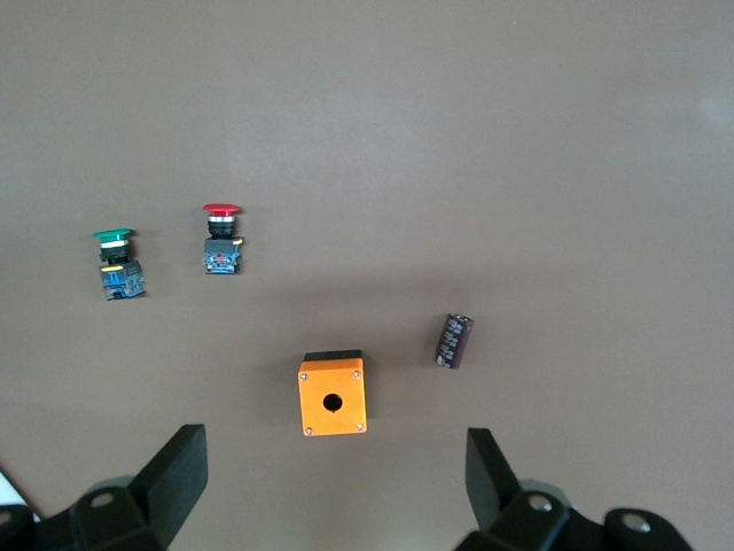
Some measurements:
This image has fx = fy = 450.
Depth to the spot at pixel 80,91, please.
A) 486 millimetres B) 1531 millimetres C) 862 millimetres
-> A) 486 millimetres
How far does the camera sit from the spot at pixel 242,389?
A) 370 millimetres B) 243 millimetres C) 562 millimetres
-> C) 562 millimetres
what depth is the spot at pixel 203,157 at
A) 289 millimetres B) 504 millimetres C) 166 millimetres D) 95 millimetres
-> B) 504 millimetres
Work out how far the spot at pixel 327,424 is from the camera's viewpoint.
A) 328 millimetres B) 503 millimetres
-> B) 503 millimetres
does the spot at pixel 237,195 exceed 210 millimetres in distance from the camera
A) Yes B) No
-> A) Yes
